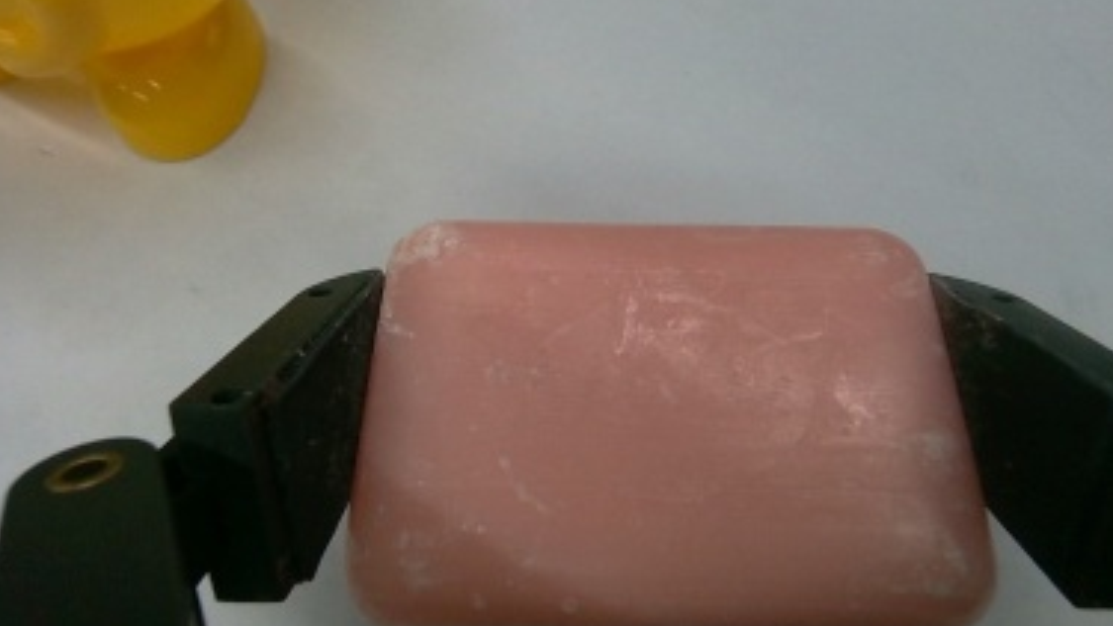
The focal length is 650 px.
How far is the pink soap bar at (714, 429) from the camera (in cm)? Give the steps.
Actual size ≈ 7.2 cm
Endpoints: (367, 424), (967, 434)
Size in the image = √((967 − 367)² + (434 − 424)²) = 600 px
Distance from the camera = focal length × actual size ÷ size in the image = 650 × 7.2 ÷ 600 = 7.8 cm
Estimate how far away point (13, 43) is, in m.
0.102
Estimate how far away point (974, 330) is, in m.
0.082
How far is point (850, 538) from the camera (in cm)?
7.0
